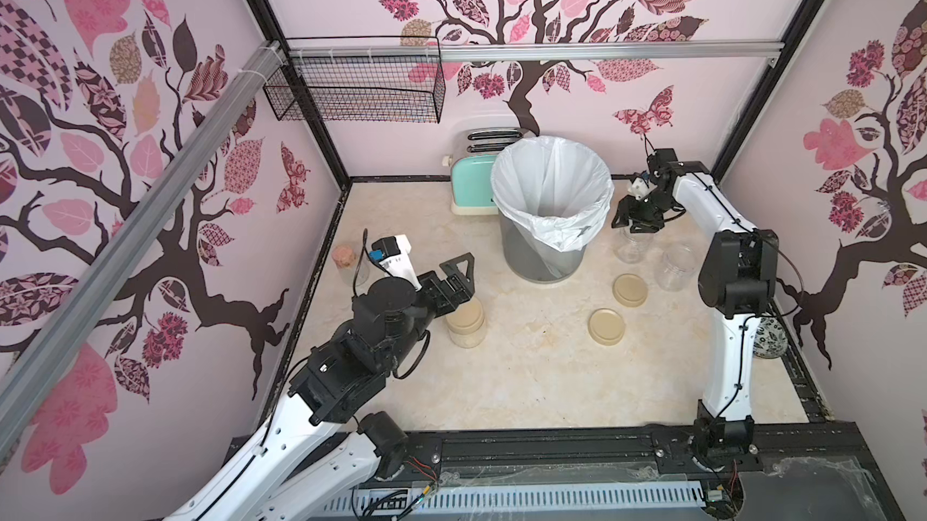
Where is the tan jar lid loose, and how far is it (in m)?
(629, 289), 0.983 m
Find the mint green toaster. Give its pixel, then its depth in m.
(471, 160), 1.022 m
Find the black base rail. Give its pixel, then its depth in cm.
(835, 469), 74.0 cm
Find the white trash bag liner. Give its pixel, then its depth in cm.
(561, 191), 98.9 cm
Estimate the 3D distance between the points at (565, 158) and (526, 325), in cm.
41.1
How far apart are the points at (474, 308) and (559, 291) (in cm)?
24.9
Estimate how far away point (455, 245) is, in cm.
108.4
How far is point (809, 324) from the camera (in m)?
0.907
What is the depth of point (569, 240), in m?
0.799
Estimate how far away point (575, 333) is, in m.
0.919
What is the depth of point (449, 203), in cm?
113.3
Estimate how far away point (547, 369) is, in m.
0.868
